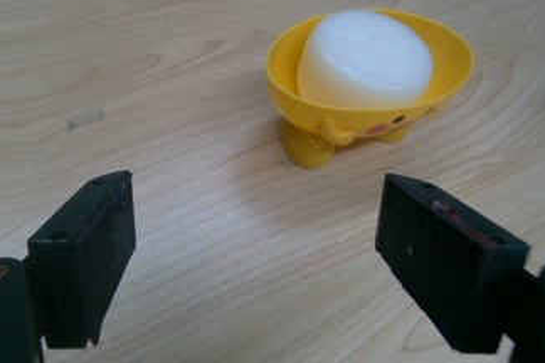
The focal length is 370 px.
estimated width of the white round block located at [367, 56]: 6 cm
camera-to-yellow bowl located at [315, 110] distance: 17 cm
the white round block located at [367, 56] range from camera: 18 cm
